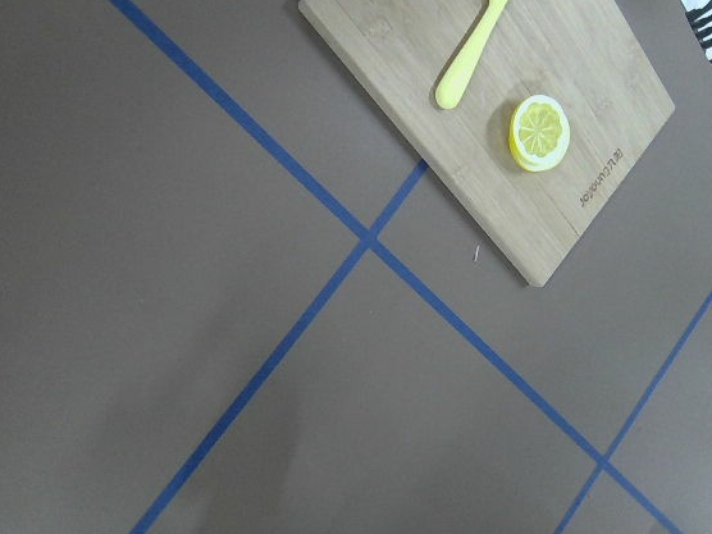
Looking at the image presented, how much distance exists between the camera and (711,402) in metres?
0.735

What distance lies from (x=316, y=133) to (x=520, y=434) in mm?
363

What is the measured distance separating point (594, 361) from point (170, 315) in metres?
0.440

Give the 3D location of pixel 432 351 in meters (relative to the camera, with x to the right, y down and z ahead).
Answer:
(0.069, 0.076, 0.537)

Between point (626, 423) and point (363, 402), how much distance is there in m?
0.340

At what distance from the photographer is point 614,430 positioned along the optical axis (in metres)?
0.662

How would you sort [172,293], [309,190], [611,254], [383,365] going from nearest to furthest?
1. [172,293]
2. [309,190]
3. [383,365]
4. [611,254]

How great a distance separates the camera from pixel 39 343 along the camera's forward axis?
0.395 m

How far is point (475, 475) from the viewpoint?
0.583m

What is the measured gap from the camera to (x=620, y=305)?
2.083 ft

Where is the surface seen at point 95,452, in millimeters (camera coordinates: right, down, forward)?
(-185, 132, 422)

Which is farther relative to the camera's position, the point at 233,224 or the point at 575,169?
the point at 575,169

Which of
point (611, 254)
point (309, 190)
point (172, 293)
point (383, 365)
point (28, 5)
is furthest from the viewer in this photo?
point (611, 254)

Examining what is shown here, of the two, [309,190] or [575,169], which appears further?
[575,169]

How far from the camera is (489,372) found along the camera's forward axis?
571 millimetres

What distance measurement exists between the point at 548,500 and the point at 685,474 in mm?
225

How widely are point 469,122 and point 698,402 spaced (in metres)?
0.482

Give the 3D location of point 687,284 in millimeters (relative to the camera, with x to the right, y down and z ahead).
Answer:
(375, 20, 678)

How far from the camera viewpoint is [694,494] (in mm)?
750

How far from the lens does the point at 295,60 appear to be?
1.450ft

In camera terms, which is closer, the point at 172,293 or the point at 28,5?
the point at 28,5

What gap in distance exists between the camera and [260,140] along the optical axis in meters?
0.440

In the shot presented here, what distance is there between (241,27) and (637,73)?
15.33 inches
